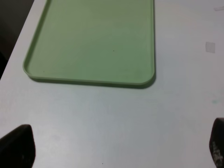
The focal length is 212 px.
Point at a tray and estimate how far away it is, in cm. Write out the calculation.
Pixel: (95, 42)
Edges: (30, 43), (154, 43)
Size in the image = 154 − 30 = 124 px
True size ≈ 27.3 cm
Distance = focal length × true size ÷ size in the image = 212 × 27.3 ÷ 124 = 46.7 cm
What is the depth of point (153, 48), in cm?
46.6
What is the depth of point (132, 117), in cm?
38.5
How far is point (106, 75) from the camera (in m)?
0.433
